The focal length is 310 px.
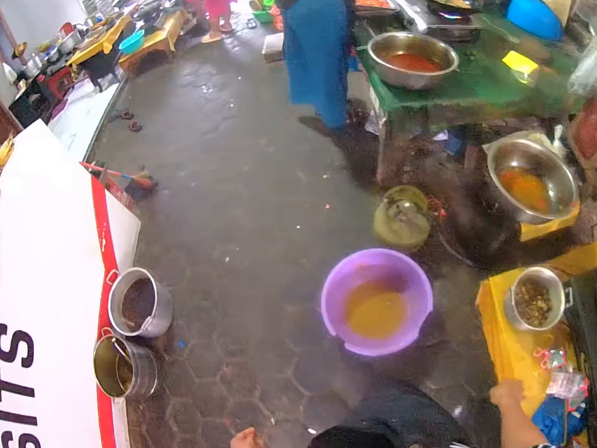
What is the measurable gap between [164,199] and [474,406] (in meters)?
2.014

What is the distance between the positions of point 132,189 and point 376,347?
1.668 metres

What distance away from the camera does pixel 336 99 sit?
1.542m

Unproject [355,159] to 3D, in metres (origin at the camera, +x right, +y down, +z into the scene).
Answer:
(0.317, -0.361, 1.682)

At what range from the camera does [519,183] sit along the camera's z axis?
0.974 metres

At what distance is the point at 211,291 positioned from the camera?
1457 mm

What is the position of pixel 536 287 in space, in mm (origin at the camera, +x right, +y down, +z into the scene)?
(825, 241, 826)

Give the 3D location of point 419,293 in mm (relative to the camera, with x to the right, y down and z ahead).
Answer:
(454, 269, 1082)

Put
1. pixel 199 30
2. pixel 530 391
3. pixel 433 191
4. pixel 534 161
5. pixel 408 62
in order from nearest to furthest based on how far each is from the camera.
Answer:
pixel 530 391, pixel 534 161, pixel 408 62, pixel 433 191, pixel 199 30

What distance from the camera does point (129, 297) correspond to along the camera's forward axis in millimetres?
1290

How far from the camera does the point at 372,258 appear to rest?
1.199 meters

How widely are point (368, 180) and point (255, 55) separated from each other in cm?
173.2

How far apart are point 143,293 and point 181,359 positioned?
0.349 m

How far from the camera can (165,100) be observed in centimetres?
232.2

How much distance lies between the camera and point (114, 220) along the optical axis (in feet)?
4.816

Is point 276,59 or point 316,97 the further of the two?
point 276,59

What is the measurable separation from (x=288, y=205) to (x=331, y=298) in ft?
2.029

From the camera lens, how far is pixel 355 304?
1.193 metres

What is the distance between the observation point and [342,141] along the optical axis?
1.750 m

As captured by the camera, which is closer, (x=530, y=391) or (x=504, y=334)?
(x=530, y=391)

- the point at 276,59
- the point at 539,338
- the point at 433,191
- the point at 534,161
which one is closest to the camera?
the point at 539,338

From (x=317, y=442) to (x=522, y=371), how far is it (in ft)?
3.067

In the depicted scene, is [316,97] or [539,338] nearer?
[539,338]
